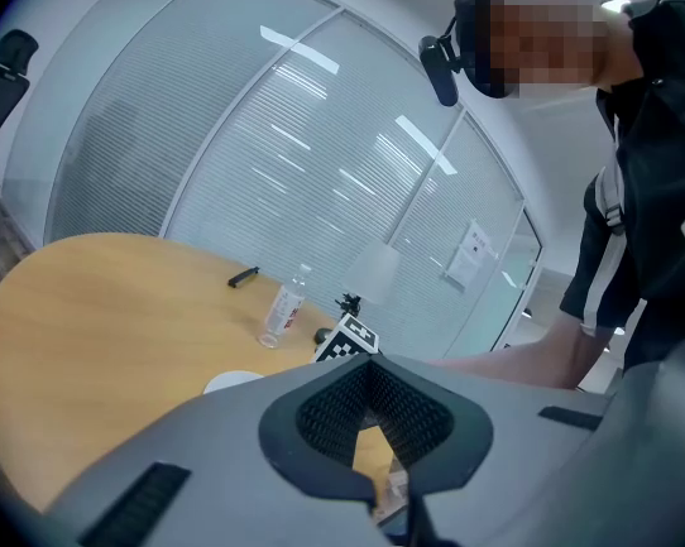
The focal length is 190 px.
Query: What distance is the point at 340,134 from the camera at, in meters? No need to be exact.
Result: 0.88 meters
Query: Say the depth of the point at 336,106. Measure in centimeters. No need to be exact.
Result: 82 centimeters
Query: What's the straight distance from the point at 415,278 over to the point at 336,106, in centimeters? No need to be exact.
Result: 115 centimeters
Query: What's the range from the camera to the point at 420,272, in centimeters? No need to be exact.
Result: 122 centimeters
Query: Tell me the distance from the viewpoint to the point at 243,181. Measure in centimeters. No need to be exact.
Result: 84 centimeters
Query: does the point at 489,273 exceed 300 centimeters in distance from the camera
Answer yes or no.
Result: no
